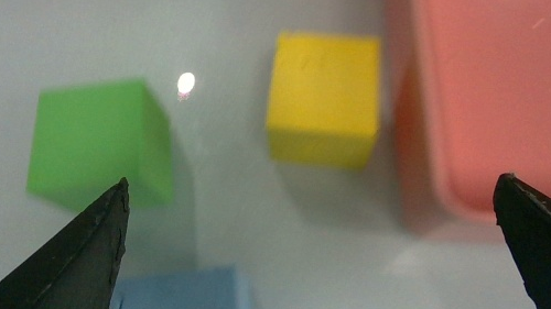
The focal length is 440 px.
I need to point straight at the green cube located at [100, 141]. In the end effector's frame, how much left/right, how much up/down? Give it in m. Shift 0.094 m to the left and 0.073 m down.
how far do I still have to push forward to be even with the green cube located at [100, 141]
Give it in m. It's 0.117 m.
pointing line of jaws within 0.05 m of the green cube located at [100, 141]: No.
